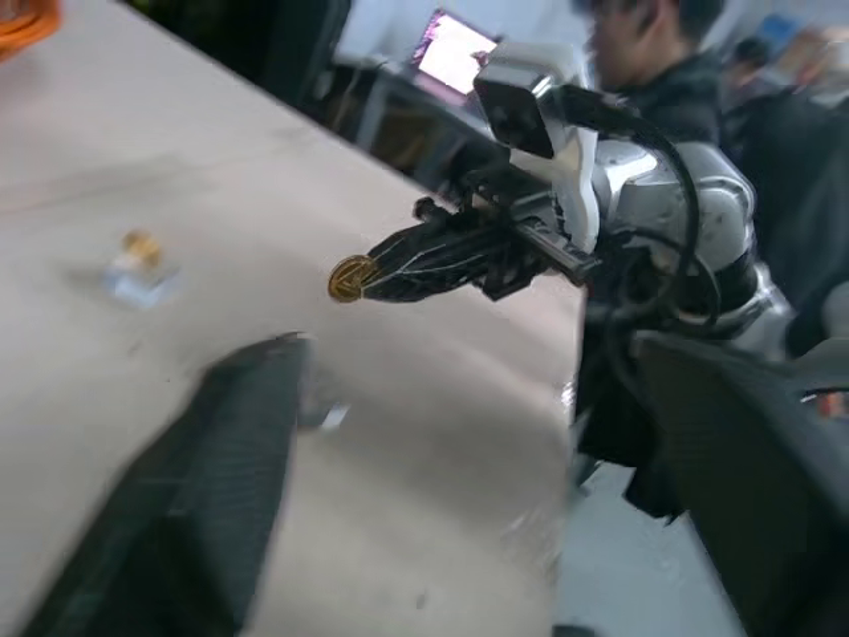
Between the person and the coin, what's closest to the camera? the coin
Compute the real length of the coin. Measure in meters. 0.030 metres
